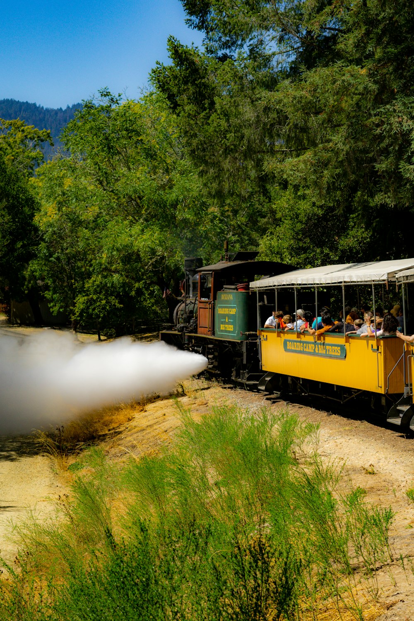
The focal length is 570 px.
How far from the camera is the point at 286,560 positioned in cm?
420

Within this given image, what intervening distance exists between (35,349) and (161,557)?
2584 centimetres

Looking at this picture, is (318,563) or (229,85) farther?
(229,85)

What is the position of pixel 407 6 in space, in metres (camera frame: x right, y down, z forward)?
(4.42, -6.70, 12.57)

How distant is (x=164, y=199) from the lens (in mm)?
26328

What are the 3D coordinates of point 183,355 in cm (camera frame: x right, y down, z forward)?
(-78, 149, 1906)

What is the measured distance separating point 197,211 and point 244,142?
10.7 metres

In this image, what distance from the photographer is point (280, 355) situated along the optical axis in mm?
13508

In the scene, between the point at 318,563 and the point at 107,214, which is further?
the point at 107,214

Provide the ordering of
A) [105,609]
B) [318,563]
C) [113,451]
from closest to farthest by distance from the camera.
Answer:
[105,609], [318,563], [113,451]

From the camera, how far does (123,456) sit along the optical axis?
12320 mm

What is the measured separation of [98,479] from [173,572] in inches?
214

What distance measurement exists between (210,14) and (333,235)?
8.82 m

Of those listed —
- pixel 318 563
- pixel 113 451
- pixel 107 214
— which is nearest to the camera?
pixel 318 563

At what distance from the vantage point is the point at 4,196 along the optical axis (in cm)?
3781

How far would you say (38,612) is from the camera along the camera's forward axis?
4.30m

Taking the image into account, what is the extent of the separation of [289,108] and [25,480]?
10568 millimetres

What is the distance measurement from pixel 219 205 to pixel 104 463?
12734 mm

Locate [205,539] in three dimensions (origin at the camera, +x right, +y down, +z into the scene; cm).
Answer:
(-1, 193, 482)

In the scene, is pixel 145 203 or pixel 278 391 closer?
pixel 278 391

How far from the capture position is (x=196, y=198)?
85.6 feet

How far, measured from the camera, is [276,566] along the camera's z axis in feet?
15.7

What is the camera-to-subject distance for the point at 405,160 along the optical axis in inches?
495
